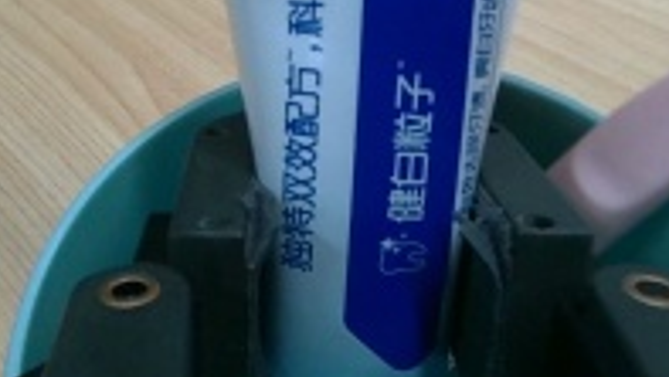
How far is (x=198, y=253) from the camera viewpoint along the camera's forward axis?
66mm

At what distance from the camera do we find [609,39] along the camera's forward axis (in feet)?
0.860

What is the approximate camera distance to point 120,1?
28.2 cm

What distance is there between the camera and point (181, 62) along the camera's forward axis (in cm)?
26.0

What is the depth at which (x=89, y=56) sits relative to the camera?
26.3cm

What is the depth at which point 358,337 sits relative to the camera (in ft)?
0.237

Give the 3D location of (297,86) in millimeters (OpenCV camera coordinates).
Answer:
(-3, -9, 66)

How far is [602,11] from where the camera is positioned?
27.2cm

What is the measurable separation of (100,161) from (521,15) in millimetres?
158

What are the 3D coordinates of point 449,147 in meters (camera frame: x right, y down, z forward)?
(0.010, -0.004, 0.068)

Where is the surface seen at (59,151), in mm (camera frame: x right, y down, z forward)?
(-90, -12, 235)

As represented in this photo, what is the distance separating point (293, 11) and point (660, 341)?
40mm

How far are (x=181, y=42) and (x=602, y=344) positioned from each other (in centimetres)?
22.8

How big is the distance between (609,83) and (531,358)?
198 mm

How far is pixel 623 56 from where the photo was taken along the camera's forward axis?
257mm

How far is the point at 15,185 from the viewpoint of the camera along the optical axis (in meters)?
0.226

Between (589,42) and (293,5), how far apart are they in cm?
22.2
